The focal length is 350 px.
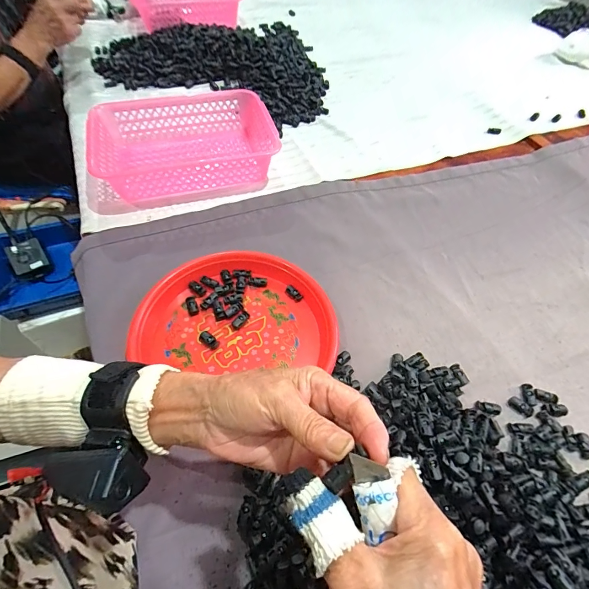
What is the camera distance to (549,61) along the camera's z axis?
1.00 metres

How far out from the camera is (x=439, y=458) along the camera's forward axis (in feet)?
1.12

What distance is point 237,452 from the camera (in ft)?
0.75

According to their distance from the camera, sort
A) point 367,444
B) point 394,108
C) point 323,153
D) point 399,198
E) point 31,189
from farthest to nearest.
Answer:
point 31,189, point 394,108, point 323,153, point 399,198, point 367,444

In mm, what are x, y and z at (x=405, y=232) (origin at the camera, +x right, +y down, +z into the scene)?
(190, -106, 601)

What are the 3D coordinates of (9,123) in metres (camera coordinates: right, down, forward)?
(-0.644, -0.387, 0.795)

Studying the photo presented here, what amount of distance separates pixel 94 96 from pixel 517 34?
1.25 metres

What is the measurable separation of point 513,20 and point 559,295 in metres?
1.15

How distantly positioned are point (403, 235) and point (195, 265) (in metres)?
0.34

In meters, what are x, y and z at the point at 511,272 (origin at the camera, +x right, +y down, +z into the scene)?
(0.348, -0.036, 0.565)

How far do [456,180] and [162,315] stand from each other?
60.2 centimetres

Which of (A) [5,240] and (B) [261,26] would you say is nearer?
(A) [5,240]

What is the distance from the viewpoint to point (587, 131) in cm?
80.4

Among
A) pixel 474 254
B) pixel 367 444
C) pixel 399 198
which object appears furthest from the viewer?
pixel 399 198

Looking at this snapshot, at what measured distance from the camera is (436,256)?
575 millimetres

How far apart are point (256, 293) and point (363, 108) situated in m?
0.57

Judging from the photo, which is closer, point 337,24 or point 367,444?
point 367,444

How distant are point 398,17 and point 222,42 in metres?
0.70

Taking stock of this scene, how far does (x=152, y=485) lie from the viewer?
371 millimetres

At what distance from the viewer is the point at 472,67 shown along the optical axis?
97.2 cm

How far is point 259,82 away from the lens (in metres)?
0.82

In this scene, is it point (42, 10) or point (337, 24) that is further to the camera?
point (337, 24)

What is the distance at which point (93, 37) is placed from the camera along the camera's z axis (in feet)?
3.34
